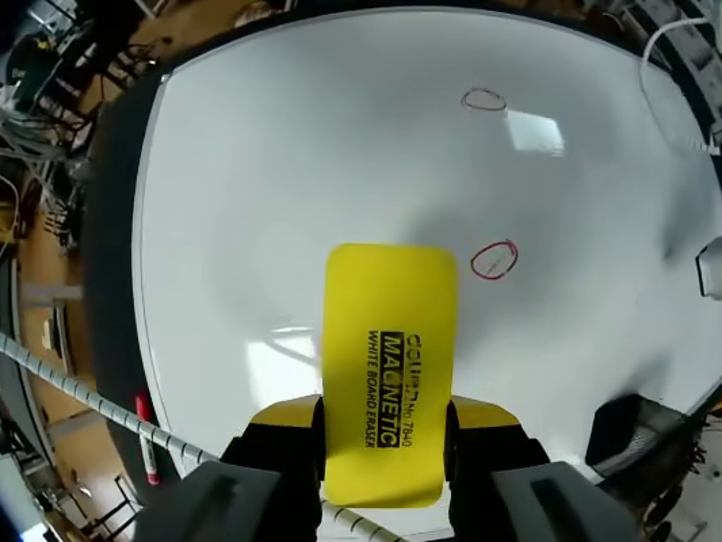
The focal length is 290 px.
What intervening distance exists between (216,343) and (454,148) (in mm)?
260

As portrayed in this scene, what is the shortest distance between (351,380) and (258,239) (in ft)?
0.544

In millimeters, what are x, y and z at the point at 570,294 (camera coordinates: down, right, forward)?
(20, 177, 194)

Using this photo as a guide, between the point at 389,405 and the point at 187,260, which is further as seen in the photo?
the point at 187,260

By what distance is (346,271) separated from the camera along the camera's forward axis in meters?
0.096

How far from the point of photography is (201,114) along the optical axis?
0.241 metres

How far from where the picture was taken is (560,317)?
0.194 m

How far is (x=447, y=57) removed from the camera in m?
0.219

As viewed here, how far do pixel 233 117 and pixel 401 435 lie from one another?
11.55 inches

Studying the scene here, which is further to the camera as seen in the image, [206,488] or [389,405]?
[389,405]

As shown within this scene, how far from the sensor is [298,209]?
0.720 ft

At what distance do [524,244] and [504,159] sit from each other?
2.96 inches

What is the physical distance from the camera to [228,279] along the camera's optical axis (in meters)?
0.221

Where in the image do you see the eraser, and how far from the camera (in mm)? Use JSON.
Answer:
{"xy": [390, 352], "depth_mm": 90}

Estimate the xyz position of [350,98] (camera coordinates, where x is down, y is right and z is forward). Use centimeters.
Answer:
(-15.5, -1.3, 22.4)

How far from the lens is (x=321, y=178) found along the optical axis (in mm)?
220

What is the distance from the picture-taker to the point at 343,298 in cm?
9.5
